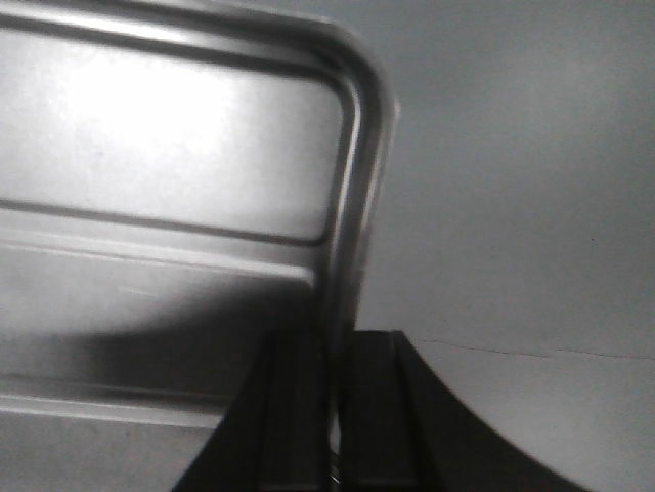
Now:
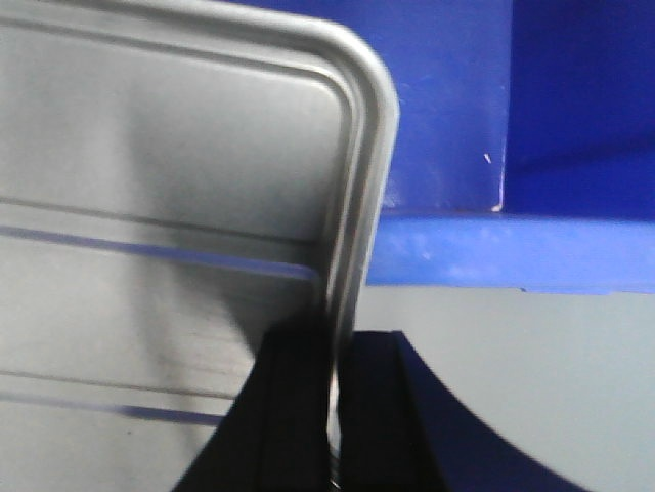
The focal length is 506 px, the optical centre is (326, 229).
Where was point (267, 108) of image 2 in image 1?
[268, 104]
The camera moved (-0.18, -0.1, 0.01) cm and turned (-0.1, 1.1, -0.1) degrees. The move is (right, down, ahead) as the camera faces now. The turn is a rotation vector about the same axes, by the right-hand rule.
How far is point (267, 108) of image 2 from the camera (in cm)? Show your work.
Match in image 1: (268, 104)
Lens distortion: small
Corrected for the turn = (268, 104) rotated by (0.1, -1.1, 0.1) degrees = (258, 103)
Shift in x = 258 - 267 = -9 px, too small to triangulate
Depth by eye ~ 10.7 cm
